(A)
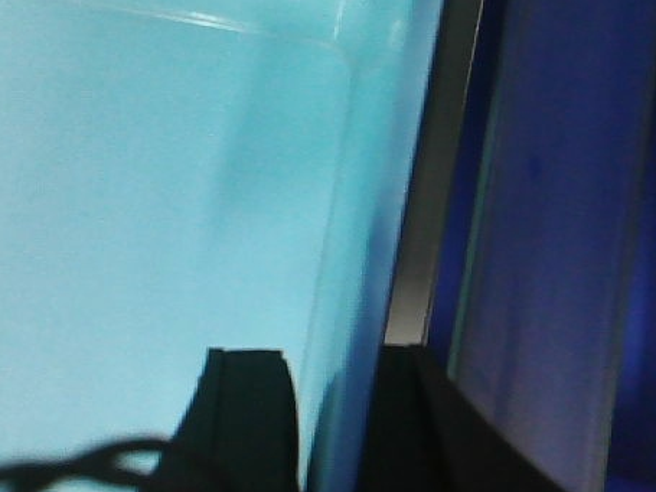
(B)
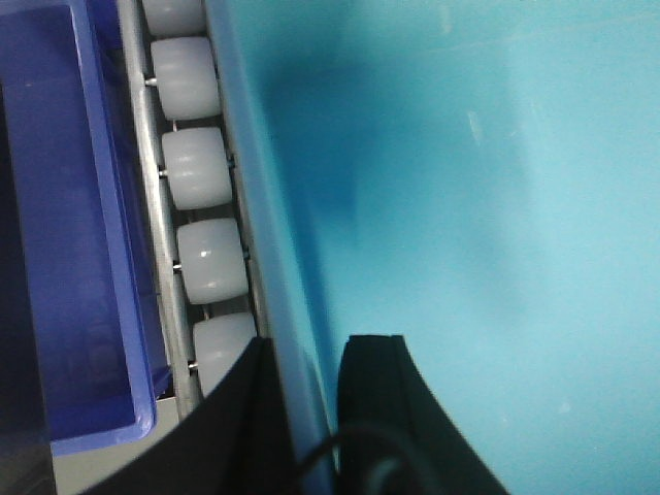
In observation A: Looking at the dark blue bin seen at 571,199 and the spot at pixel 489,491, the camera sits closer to the spot at pixel 489,491.
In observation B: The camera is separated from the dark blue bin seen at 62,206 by 65.4 cm.
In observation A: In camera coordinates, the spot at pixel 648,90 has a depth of 21.6 cm.
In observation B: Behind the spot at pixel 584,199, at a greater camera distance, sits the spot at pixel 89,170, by 45.5 cm.
